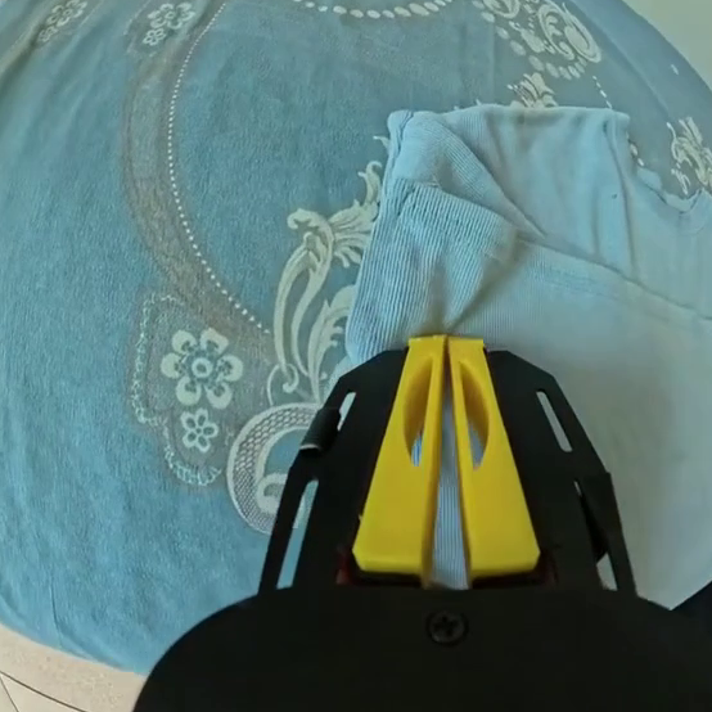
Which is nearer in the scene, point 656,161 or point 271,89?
point 271,89

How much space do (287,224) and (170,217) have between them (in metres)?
0.07

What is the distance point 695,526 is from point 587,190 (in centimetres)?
39.0

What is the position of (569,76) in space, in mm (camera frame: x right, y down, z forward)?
(247, -362, 317)

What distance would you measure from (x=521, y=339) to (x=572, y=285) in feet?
0.25

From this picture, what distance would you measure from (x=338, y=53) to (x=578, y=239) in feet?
0.87

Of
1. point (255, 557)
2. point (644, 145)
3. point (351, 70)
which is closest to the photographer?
point (255, 557)

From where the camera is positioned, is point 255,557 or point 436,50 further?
point 436,50

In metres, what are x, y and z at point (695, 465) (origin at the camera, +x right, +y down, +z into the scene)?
(0.364, 0.127, 0.264)

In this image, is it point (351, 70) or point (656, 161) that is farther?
point (656, 161)

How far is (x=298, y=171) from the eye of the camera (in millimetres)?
227

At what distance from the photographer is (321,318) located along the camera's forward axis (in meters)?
0.22

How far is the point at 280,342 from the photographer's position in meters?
0.21

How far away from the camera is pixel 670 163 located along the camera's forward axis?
0.36 m

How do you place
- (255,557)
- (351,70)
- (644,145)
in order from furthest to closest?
(644,145)
(351,70)
(255,557)

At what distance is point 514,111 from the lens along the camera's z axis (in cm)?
26.5

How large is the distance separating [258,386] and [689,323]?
45.5 cm

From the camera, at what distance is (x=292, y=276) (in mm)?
220

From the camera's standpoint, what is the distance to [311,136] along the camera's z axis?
9.13 inches

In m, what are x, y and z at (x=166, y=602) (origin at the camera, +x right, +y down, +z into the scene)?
(-0.122, 0.143, 0.176)

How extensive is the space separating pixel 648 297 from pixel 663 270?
6.5 cm

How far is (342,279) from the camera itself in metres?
0.23

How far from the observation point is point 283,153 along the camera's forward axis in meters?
0.23
